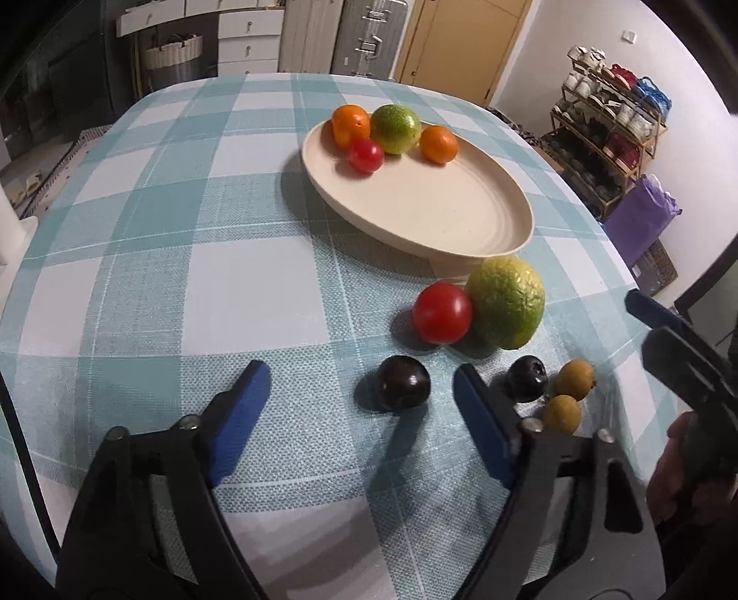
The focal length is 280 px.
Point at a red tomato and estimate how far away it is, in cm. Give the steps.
Pixel: (442, 309)
Edges: (442, 282), (442, 344)
Apparent span = 344 − 282 = 62 px
True span ≈ 3.4 cm
Distance = focal length × true span ÷ apparent span = 280 × 3.4 ÷ 62 = 15.4 cm
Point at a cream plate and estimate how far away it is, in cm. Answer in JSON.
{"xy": [460, 209], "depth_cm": 25.2}
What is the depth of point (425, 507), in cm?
11.0
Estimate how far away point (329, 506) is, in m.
0.104
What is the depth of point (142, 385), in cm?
11.2
